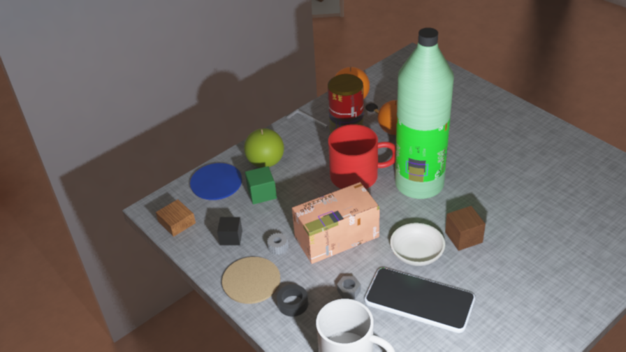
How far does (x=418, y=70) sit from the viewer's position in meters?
1.17

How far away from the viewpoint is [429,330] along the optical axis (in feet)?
3.68

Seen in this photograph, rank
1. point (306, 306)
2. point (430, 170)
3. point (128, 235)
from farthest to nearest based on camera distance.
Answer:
point (128, 235)
point (430, 170)
point (306, 306)

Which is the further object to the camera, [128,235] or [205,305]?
[205,305]

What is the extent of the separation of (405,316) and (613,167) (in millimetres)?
510

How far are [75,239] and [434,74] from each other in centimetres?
102.6

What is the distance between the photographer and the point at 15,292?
2.22 meters

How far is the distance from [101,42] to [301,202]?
0.58 meters

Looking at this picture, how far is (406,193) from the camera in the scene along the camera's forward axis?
1.33 meters

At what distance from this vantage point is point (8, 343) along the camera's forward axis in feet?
6.84

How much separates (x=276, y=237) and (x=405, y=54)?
1.996ft

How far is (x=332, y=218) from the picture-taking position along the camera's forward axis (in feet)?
3.94

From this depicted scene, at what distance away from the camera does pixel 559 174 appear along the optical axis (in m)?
1.35

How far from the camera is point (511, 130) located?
145.0 cm

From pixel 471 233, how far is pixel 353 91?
341 millimetres

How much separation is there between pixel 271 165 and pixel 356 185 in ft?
0.67

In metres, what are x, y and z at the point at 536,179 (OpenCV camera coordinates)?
(0.399, 0.006, 1.347)

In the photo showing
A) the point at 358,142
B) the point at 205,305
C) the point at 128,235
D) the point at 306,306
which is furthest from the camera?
the point at 205,305

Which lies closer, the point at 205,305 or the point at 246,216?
the point at 246,216

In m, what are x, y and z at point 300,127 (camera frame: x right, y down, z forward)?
(-0.024, -0.096, 1.490)

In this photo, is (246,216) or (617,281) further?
(246,216)

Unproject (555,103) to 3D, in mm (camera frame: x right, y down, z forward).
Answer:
(881, -262, 2737)

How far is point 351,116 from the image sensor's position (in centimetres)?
139.7
